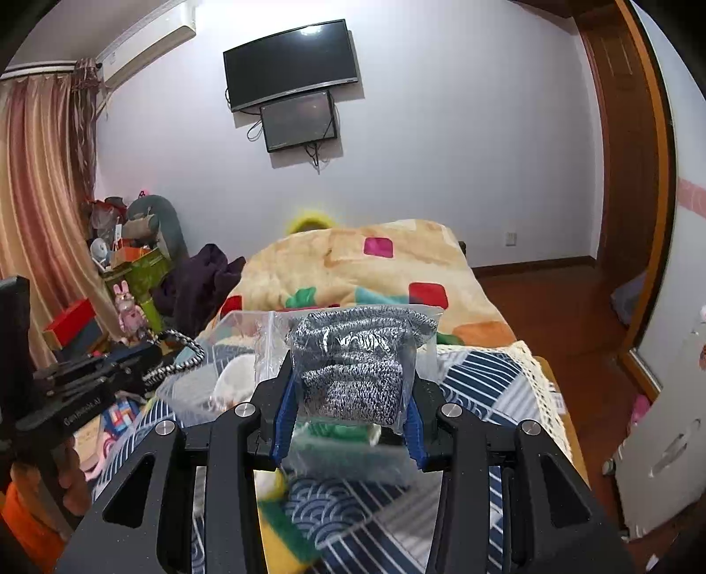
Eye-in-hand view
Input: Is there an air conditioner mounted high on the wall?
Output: Yes, there is.
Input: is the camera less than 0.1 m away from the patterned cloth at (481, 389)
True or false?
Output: false
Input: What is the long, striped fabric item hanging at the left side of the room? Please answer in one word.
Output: Curtain
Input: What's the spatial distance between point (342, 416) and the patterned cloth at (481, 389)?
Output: Around 0.201 m.
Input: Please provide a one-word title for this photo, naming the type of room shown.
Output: Bedroom
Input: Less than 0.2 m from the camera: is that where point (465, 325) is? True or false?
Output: false
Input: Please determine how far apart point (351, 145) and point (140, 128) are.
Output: About 1.484 m.
